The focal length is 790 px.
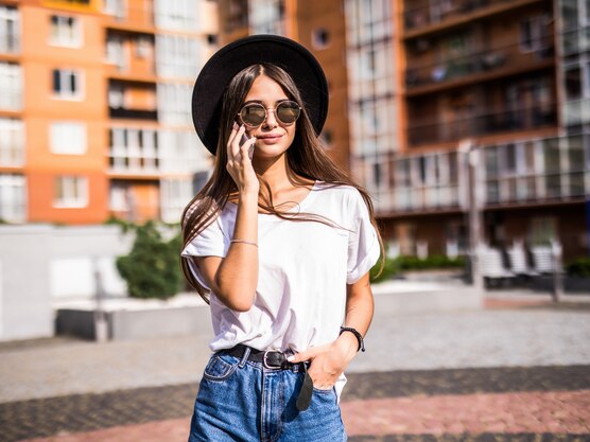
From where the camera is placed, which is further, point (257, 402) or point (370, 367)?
point (370, 367)

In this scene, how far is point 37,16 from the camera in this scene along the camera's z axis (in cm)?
3888

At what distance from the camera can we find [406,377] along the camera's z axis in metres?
8.20

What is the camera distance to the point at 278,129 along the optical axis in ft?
7.55

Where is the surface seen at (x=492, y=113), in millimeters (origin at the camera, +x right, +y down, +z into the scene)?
(8804, -4768, 35141)

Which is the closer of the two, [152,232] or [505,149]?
[152,232]

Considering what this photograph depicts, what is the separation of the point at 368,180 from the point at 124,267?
2636 cm

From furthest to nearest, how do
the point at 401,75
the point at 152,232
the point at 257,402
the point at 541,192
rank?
the point at 401,75 → the point at 541,192 → the point at 152,232 → the point at 257,402

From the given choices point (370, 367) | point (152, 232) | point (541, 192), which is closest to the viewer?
point (370, 367)

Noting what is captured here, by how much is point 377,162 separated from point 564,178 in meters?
10.4

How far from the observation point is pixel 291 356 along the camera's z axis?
2.18 m

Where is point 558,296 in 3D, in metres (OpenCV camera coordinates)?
(5.83, 1.67, 17.45)

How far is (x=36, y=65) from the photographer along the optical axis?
3901 cm

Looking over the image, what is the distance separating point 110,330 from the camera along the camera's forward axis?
12.9 metres

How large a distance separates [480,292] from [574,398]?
366 inches

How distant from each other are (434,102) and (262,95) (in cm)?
3694

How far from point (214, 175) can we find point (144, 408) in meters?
5.15

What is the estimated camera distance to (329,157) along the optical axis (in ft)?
8.26

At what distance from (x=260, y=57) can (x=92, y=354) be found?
31.4 feet

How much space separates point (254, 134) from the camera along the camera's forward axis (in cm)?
229

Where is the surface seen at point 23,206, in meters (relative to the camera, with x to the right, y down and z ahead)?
(-13.54, -0.74, 39.57)

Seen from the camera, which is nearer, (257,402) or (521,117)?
(257,402)

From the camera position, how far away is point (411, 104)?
128 feet
